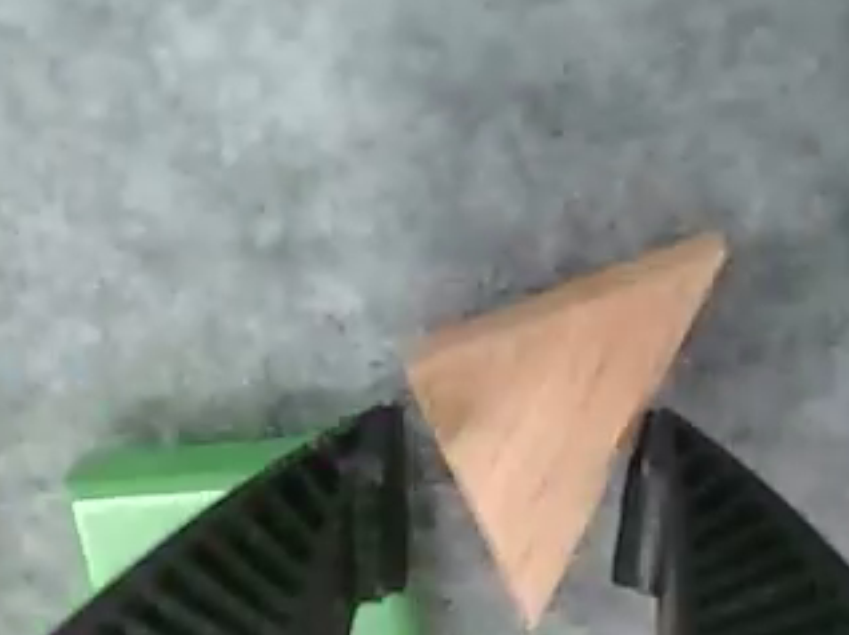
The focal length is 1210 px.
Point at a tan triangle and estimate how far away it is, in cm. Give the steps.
Pixel: (535, 388)
Edge pixels: (437, 333), (627, 431)
Span in pixels = sqrt((627 - 437)^2 + (431 - 333)^2) = 214 px
Real span ≈ 2.2 cm
Depth = focal length * real span / span in pixels = 1210 * 2.2 / 214 = 12.4 cm
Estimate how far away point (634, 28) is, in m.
0.11
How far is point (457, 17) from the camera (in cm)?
11.5
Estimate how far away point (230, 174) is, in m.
0.12
